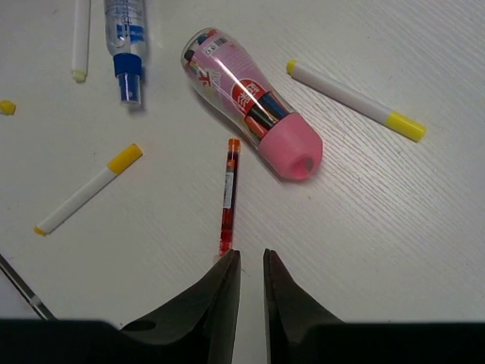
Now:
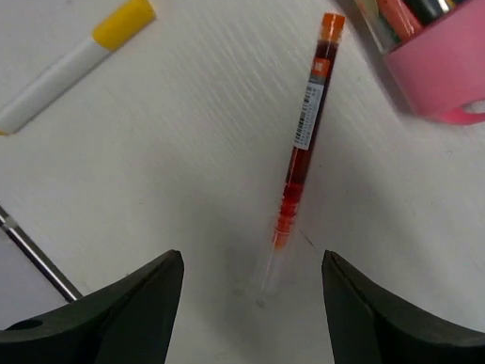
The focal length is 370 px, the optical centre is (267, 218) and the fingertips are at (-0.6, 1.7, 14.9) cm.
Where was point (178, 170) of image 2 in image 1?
[156, 238]
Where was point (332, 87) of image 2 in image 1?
[239, 174]
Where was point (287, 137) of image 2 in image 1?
[219, 205]
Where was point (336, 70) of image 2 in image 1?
[240, 165]
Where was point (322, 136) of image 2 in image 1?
[239, 201]
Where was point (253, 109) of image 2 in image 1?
[199, 194]
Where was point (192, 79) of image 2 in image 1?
[163, 183]
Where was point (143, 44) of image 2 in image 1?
[135, 168]
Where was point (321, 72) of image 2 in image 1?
[231, 166]
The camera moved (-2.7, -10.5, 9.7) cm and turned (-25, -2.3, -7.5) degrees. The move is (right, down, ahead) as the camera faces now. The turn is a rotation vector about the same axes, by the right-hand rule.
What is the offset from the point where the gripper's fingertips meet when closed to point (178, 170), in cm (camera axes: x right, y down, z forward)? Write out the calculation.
In image 1: (156, 238)
Lens distortion: small
Corrected for the turn = (156, 238) rotated by (25, 2.3, 7.5) degrees = (173, 55)
Shift in y = 55 - 170 = -115 px
Pixels from centre = 55 - 218 = -163 px
Depth = (focal length × move down - pixels from centre × move ahead) / shift = (370 × (-10.5) - (-163) × 9.7) / (-115) = (-3885 - (-1581.1)) / (-115) = -2303.9 / (-115) = 20.0 cm
Right of the camera = (x - centre x) × depth / focal length = (178 - 267) × 20.0 / 370 = -4.8 cm
Down from the camera = (y - centre y) × depth / focal length = (170 - 218) × 20.0 / 370 = -2.6 cm
From the fingertips = (right, down, depth) - fingertips = (-4.8, -2.6, 20.0) - (-0.6, 1.7, 14.9) = (-4.2, -4.3, 5.1) cm
Between the fingers? no
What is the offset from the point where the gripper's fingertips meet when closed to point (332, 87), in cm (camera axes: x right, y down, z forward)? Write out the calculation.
In image 1: (239, 174)
Lens distortion: small
Corrected for the turn = (239, 174) rotated by (25, 2.3, 7.5) degrees = (270, -14)
Shift in y = -14 - 87 = -101 px
Pixels from centre = -14 - 218 = -232 px
Depth = (focal length × move down - pixels from centre × move ahead) / shift = (370 × (-10.5) - (-232) × 9.7) / (-101) = (-3885 - (-2250.4)) / (-101) = -1634.6 / (-101) = 16.2 cm
Right of the camera = (x - centre x) × depth / focal length = (332 - 267) × 16.2 / 370 = 2.8 cm
Down from the camera = (y - centre y) × depth / focal length = (87 - 218) × 16.2 / 370 = -5.7 cm
From the fingertips = (right, down, depth) - fingertips = (2.8, -5.7, 16.2) - (-0.6, 1.7, 14.9) = (3.4, -7.4, 1.3) cm
Between the fingers? no
